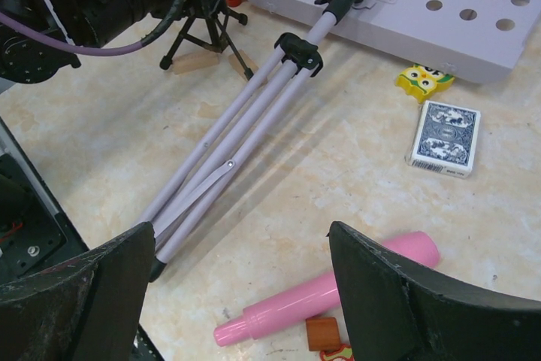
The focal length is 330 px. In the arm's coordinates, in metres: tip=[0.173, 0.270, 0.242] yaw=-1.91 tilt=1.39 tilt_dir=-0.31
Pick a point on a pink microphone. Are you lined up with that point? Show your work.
Pink microphone: at (330, 294)
Going straight down, the gripper lands at: (274, 303)
Error right in the picture ~ 0.054 m
Error up in the picture ~ 0.006 m
Picture right, in the arm's axes = (cos(yaw), sin(yaw)) = (cos(-1.91), sin(-1.91)) = (-0.333, -0.943)
Picture up, in the arm's axes = (-sin(yaw), cos(yaw)) = (0.943, -0.333)
Move = error right * picture right + error up * picture up = 0.054 * (-0.333, -0.943) + 0.006 * (0.943, -0.333) = (-0.012, -0.053) m
New position = tip + move = (0.173, 0.270) + (-0.012, -0.053) = (0.161, 0.217) m
Length of the move = sqrt((-0.012)**2 + (-0.053)**2) = 0.054 m
Lined up (within 0.02 m)? 0.054 >= 0.02, so no
